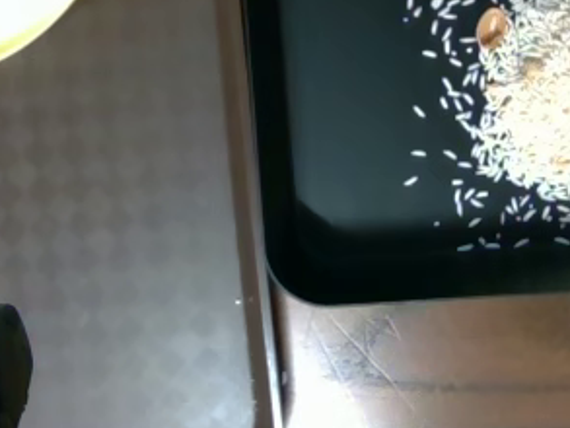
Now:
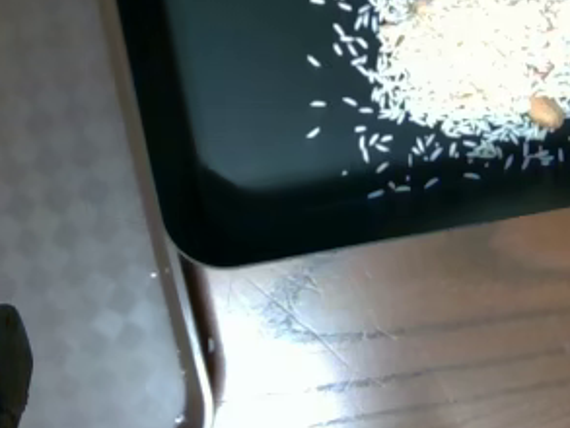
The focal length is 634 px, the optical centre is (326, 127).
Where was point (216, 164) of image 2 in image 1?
[312, 201]
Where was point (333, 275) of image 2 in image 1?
[413, 323]
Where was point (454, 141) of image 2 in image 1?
[548, 204]
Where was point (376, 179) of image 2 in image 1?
[467, 234]
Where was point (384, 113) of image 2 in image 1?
[482, 170]
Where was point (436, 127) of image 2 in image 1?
[532, 189]
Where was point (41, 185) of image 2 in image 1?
[141, 202]
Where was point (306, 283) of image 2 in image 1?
[385, 327]
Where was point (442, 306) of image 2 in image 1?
[518, 368]
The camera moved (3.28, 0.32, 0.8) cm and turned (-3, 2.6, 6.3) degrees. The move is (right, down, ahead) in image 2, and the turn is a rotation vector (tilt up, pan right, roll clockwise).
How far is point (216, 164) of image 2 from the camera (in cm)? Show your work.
Same point in image 1: (312, 201)
Lens distortion: small
Without the rotation = (312, 201) rotated by (3, -2.6, -6.3) degrees = (290, 170)
Parallax in x = 290 − 216 = 74 px
Pixels from centre = 290 − 326 = -36 px
Depth = (focal length × move right − pixels from centre × move ahead) ÷ parallax = (634 × 3.28 − (-36) × 0.8) ÷ 74 = (2079.52 − (-28.8)) ÷ 74 = 2108.32 ÷ 74 = 28.5 cm
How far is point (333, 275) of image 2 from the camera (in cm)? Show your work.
Same point in image 1: (413, 323)
Lens distortion: small
Without the rotation = (413, 323) rotated by (3, -2.6, -6.3) degrees = (402, 277)
Parallax in x = 402 − 333 = 69 px
Pixels from centre = 402 − 326 = 76 px
Depth = (focal length × move right − pixels from centre × move ahead) ÷ parallax = (634 × 3.28 − 76 × 0.8) ÷ 69 = (2079.52 − 60.8) ÷ 69 = 2018.72 ÷ 69 = 29.3 cm
